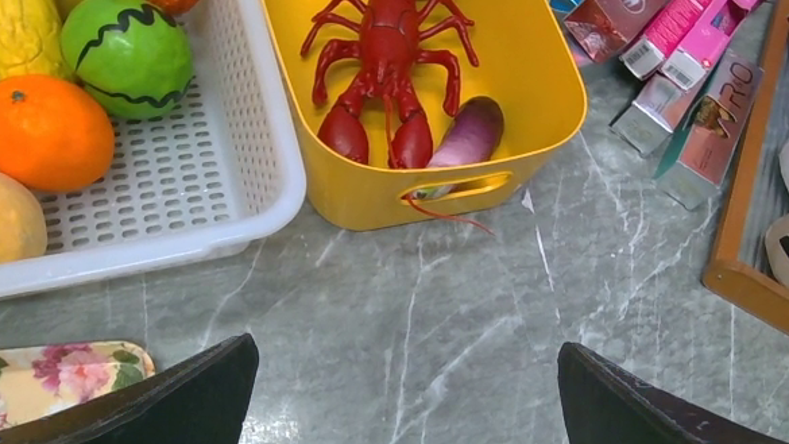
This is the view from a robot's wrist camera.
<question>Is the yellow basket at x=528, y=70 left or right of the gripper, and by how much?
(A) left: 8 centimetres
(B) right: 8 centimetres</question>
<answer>(B) right: 8 centimetres</answer>
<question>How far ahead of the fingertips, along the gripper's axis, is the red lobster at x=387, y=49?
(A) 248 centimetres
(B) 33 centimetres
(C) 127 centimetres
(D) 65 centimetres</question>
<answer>(B) 33 centimetres</answer>
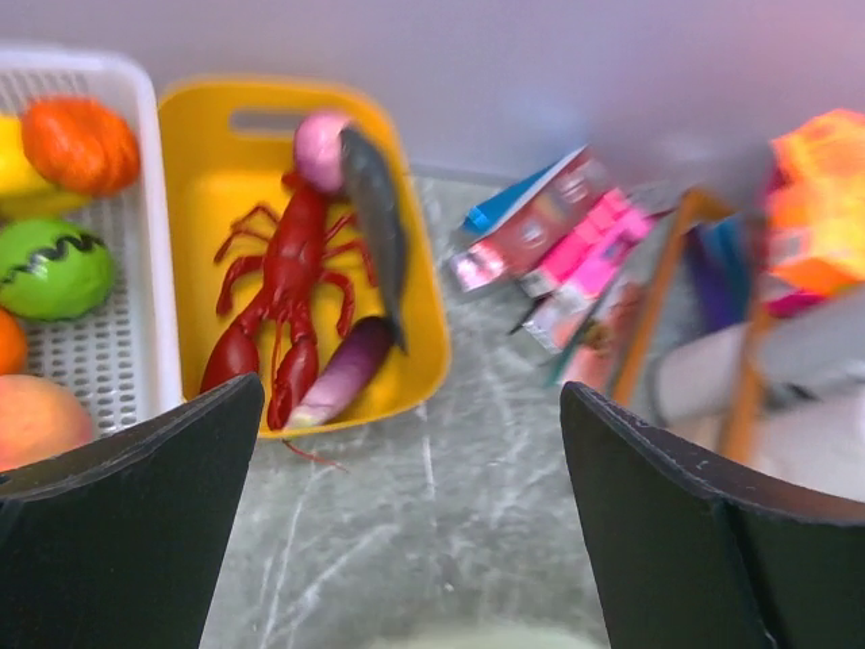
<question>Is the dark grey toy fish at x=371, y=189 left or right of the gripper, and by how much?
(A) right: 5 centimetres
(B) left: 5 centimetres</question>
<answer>(B) left: 5 centimetres</answer>
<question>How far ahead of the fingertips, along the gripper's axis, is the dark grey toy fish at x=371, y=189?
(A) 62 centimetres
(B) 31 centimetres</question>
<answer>(B) 31 centimetres</answer>
